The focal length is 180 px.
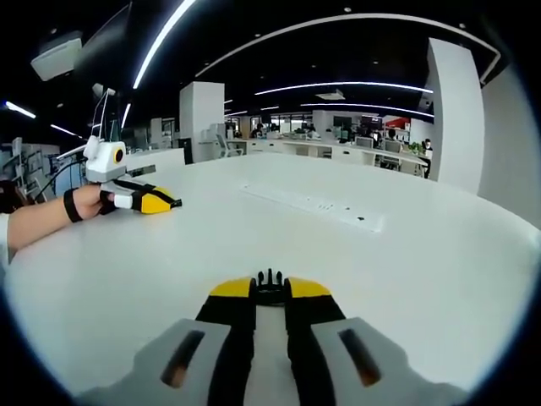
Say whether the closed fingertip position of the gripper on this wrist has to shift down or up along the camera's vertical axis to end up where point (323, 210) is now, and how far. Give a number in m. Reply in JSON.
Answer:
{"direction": "up", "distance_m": 0.042}

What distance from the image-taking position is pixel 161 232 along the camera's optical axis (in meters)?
0.213

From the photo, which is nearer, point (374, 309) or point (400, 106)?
point (374, 309)

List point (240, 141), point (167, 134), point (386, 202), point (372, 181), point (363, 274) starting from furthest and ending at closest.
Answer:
1. point (167, 134)
2. point (240, 141)
3. point (372, 181)
4. point (386, 202)
5. point (363, 274)

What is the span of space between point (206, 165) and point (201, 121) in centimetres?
439.2

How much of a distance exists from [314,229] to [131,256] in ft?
0.769

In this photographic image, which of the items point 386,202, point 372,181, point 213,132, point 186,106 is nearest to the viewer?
point 386,202

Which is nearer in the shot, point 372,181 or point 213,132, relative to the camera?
point 372,181

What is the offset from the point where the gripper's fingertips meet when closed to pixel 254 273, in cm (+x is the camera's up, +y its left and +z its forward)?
(-0.9, 2.6, 2.5)

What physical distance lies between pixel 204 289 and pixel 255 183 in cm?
34.1

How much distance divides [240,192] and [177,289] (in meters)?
0.272

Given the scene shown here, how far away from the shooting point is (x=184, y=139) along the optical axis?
434.3 cm

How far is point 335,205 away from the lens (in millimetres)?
311

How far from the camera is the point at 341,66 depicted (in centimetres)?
297.9

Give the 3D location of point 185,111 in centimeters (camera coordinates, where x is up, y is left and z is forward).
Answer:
(262.0, 242.1, 424.4)

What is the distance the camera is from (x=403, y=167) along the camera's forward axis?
2.782m

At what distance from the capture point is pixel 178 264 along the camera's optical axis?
0.513ft

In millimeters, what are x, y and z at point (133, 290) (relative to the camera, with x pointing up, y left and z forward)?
(-80, 124, 111)

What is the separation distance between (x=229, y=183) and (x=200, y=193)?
89 mm

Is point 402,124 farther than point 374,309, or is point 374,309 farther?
point 402,124

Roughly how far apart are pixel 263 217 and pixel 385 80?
5073mm

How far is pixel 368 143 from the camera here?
2.781 meters

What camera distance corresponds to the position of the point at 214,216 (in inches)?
10.40

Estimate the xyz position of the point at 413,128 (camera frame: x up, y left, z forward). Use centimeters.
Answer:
(223.0, -437.3, 375.7)

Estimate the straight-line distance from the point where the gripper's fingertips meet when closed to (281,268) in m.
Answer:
0.032

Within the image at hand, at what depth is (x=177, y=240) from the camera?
7.76 inches

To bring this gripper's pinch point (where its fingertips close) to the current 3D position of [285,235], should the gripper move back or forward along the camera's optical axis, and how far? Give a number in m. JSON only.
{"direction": "forward", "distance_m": 0.088}
